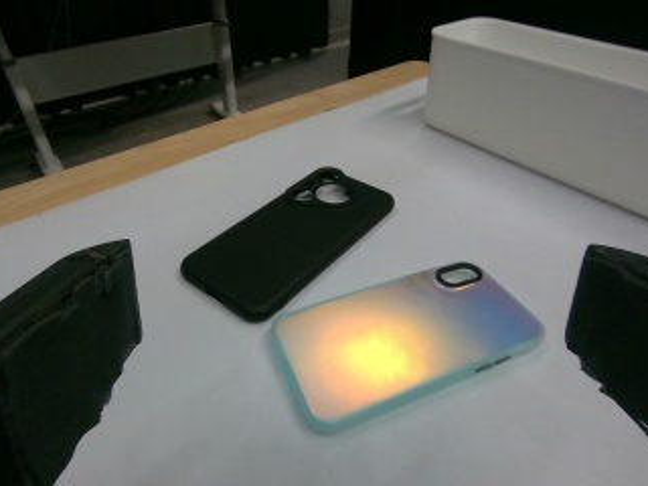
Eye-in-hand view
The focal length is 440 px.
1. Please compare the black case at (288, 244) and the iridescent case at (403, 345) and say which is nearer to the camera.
the iridescent case
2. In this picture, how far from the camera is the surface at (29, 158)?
about 163.9 cm
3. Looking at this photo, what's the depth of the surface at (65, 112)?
about 190.1 cm
